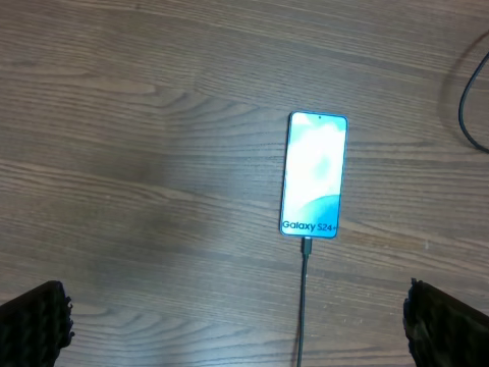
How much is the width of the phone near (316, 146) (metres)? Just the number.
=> 0.074
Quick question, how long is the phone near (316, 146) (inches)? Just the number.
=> 6.2
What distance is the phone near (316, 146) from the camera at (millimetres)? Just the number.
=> 421
